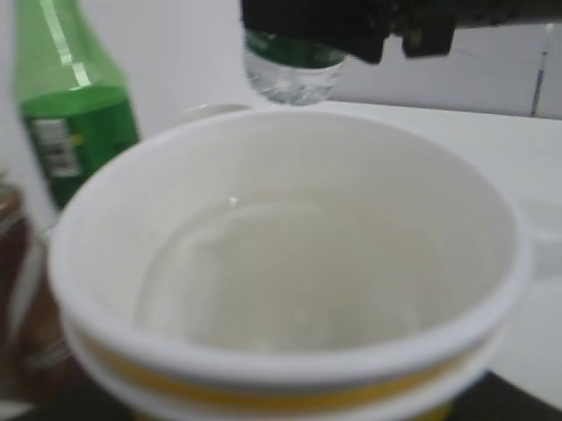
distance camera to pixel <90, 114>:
22.5 centimetres
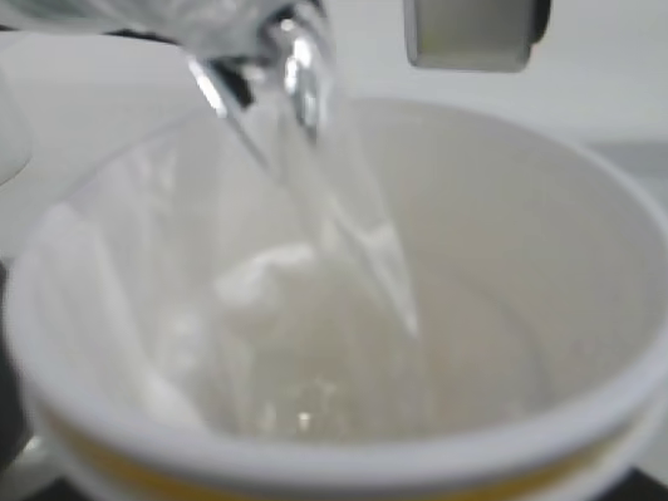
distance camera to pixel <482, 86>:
38.8 centimetres
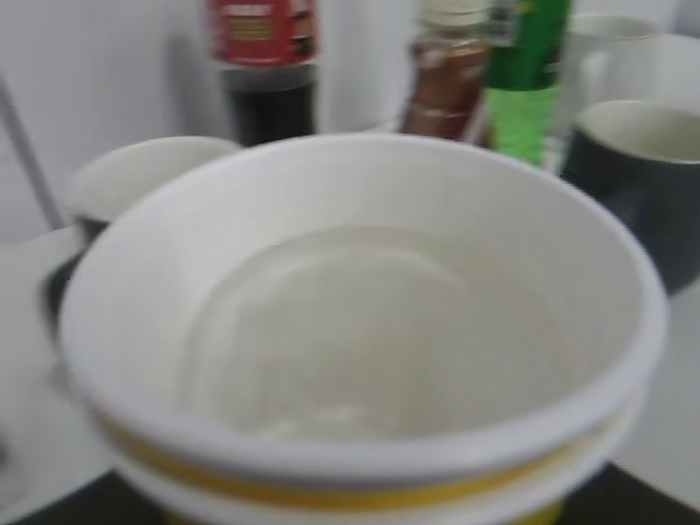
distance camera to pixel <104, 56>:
34.4 centimetres
